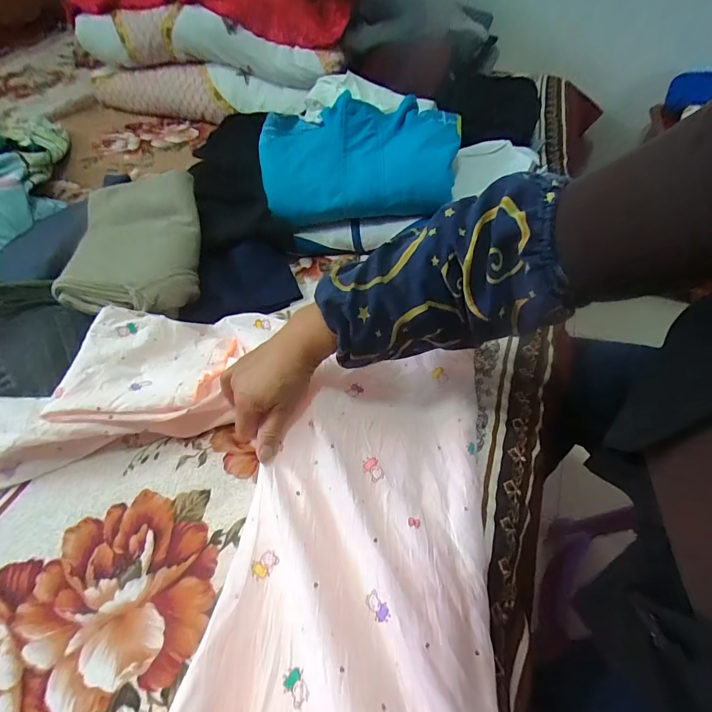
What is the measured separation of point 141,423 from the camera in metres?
0.404

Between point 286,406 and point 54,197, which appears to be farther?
point 54,197

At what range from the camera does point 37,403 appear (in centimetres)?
40.8

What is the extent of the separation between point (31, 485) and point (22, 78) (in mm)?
1343

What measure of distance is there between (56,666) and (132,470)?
0.170 meters

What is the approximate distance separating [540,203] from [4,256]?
2.811 ft

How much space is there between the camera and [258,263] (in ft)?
1.978

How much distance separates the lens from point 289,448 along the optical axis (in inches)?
14.39

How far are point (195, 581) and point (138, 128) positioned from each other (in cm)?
107.6

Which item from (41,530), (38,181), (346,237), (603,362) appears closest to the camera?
(41,530)

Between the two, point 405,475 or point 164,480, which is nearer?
point 405,475

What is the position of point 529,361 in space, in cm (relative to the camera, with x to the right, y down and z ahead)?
(22.7, 0.7, 48.8)

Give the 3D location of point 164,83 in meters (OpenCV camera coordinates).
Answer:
(-0.459, -0.654, 0.891)

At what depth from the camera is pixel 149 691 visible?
302 millimetres

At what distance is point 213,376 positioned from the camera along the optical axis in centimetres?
43.2

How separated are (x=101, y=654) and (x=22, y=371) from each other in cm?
31.7

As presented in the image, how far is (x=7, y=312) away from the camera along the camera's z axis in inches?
18.45

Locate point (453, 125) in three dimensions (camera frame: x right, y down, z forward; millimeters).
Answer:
(154, -364, 587)

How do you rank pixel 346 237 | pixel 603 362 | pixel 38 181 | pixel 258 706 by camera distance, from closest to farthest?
pixel 258 706 → pixel 603 362 → pixel 346 237 → pixel 38 181

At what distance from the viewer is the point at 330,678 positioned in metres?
0.276

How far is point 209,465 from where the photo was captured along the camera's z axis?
417 mm

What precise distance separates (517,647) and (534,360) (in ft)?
1.021

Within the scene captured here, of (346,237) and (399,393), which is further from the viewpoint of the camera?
(346,237)
